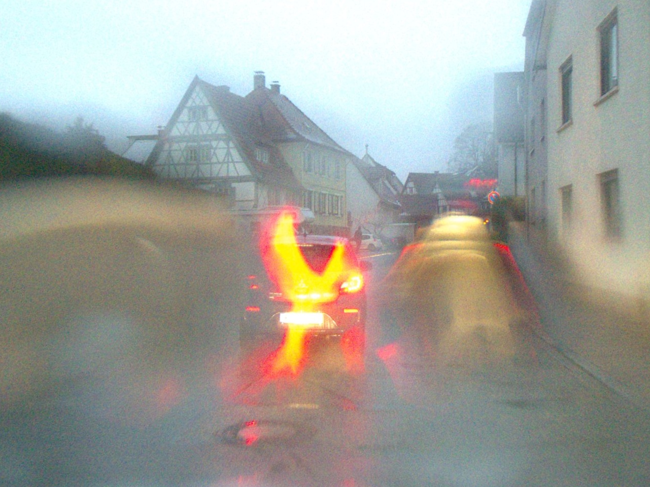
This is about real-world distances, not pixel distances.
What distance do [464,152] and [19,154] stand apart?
31.0m

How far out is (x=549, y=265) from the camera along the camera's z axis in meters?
21.0

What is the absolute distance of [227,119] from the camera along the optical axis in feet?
170

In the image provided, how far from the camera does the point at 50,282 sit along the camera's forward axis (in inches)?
587

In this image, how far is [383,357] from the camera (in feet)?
32.0

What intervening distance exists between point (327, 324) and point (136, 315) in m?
6.48

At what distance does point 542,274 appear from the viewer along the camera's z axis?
81.7 feet

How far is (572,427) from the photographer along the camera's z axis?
660 cm

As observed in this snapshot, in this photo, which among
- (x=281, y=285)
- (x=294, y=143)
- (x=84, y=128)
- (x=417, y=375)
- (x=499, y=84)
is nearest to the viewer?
(x=417, y=375)

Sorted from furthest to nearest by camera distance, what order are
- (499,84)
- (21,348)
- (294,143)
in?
(294,143)
(499,84)
(21,348)

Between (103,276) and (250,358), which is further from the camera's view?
(103,276)

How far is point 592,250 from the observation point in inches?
656

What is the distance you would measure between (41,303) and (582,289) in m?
10.9

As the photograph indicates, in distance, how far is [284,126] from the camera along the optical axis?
5835cm

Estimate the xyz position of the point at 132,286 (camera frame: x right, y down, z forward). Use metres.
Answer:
(-4.51, 0.94, 19.19)

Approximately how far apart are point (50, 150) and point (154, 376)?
713 centimetres

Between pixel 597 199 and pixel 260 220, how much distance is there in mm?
29731

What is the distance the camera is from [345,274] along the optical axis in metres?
9.67

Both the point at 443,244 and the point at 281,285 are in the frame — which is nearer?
the point at 281,285

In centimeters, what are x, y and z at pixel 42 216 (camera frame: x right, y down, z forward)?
(-496, -45, 1441)

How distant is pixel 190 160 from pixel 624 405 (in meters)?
46.4

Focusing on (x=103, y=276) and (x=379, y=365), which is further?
(x=103, y=276)

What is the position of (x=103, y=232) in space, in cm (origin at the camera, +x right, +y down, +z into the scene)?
(-477, -22, 1766)
